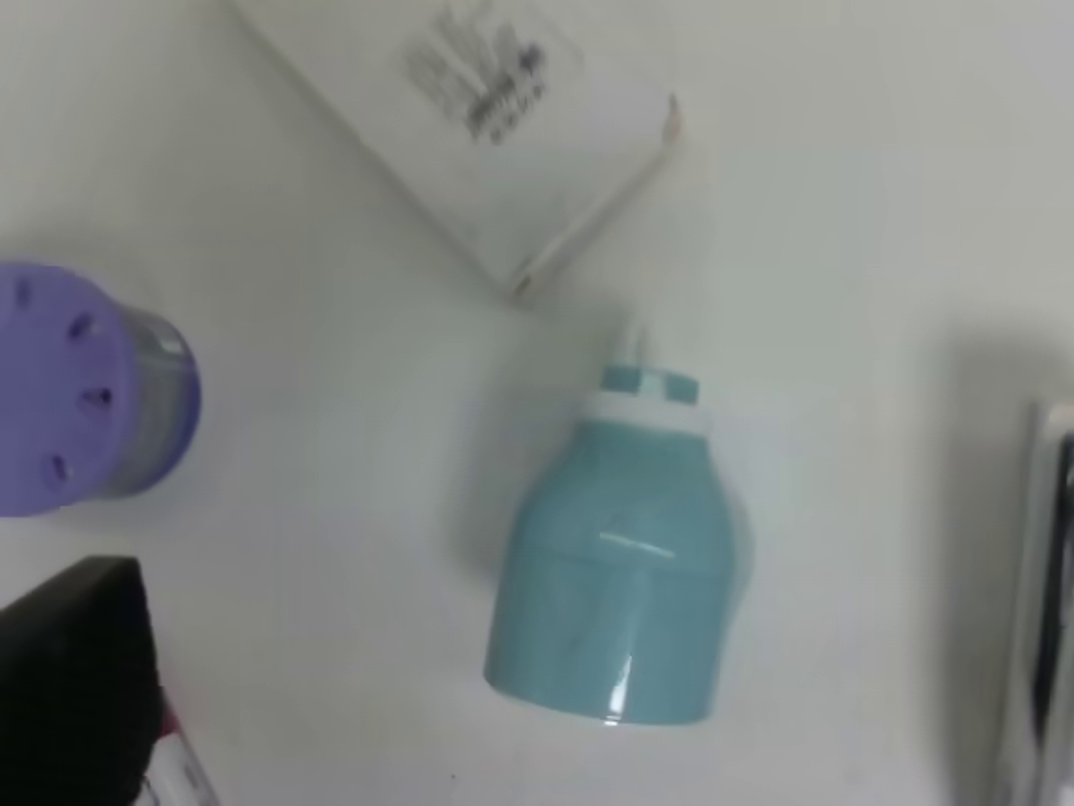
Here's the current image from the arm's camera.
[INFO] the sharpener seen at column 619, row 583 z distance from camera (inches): 11
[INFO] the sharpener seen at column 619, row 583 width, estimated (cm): 6
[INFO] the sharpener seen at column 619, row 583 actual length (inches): 3
